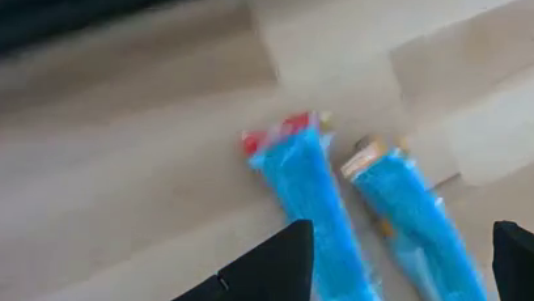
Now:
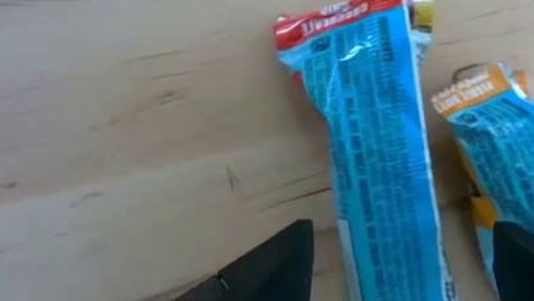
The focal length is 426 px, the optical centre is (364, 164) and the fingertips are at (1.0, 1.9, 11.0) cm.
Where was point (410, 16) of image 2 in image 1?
[319, 128]
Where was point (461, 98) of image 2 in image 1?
[358, 164]
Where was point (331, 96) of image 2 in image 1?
[280, 183]
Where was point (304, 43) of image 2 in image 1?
[259, 152]
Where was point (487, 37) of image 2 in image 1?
[372, 114]
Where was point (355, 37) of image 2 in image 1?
[289, 146]
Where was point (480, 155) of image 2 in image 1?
[373, 197]
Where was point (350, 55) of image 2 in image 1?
[287, 157]
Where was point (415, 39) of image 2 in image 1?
[323, 142]
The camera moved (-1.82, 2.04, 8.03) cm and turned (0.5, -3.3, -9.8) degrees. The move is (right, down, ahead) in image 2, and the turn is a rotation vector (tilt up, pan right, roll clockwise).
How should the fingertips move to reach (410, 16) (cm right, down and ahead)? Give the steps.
In image 1: (319, 128)
Lens distortion: small
With the camera's turn undone = (319, 128) rotated by (-0.5, 3.3, 9.8) degrees = (350, 127)
Disparity in y = 127 - 16 = 111 px
Pixels from centre = 127 - 164 = -37 px
Depth = (focal length * move down - pixels from centre * move ahead) / disparity = (426 * 2.04 - (-37) * 8.03) / 111 = (869.04 - (-297.11)) / 111 = 1166.15 / 111 = 10.5 cm
Right of the camera = (x - centre x) * depth / focal length = (410 - 364) * 10.5 / 426 = 1.1 cm
Down from the camera = (y - centre y) * depth / focal length = (16 - 164) * 10.5 / 426 = -3.6 cm
From the fingertips = (right, down, depth) - fingertips = (1.1, -3.6, 10.5) - (1.0, 1.9, 11.0) = (0.1, -5.5, -0.5) cm
If I closed now, would that point be between the fingertips? no
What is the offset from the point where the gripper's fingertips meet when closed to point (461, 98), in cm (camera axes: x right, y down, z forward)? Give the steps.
In image 1: (358, 164)
Lens distortion: small
With the camera's turn undone = (358, 164) rotated by (-0.5, 3.3, 9.8) degrees = (382, 169)
Disparity in x = 382 - 461 = -79 px
Pixels from centre = 382 - 364 = 18 px
Depth = (focal length * move right - pixels from centre * move ahead) / disparity = (426 * (-1.82) - 18 * 8.03) / (-79) = (-775.32 - 144.54) / (-79) = -919.86 / (-79) = 11.6 cm
Right of the camera = (x - centre x) * depth / focal length = (461 - 364) * 11.6 / 426 = 2.6 cm
Down from the camera = (y - centre y) * depth / focal length = (98 - 164) * 11.6 / 426 = -1.8 cm
From the fingertips = (right, down, depth) - fingertips = (2.6, -1.8, 11.6) - (1.0, 1.9, 11.0) = (1.6, -3.7, 0.6) cm
If I closed now, would that point be between the fingertips? no
